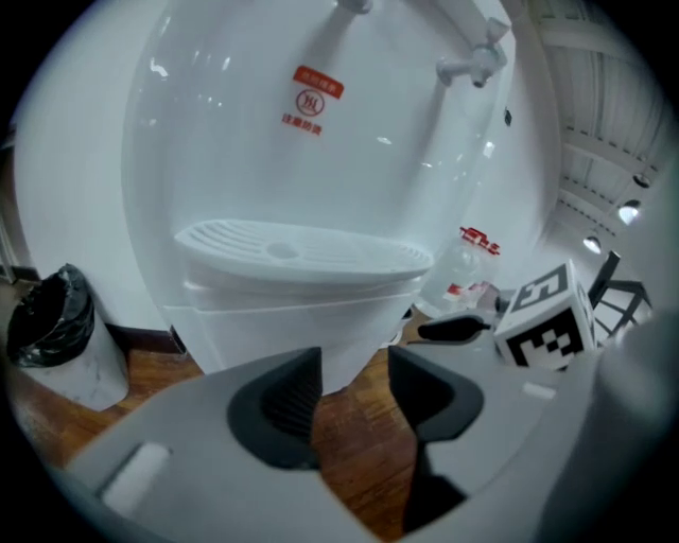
Taking depth into account, the spot at (347,141) and the cabinet door located at (309,340) are 0.19 m apart.
The spot at (418,199) sits deeper in the scene than the spot at (262,338), by 0.02 m.
Comparing the spot at (347,141) with the cabinet door located at (309,340), the nearer to the camera is the spot at (347,141).
From where the picture was taken, the spot at (275,251) is about 0.09 m away.
Between the spot at (266,155) and the spot at (275,251), the distance is 0.06 m.
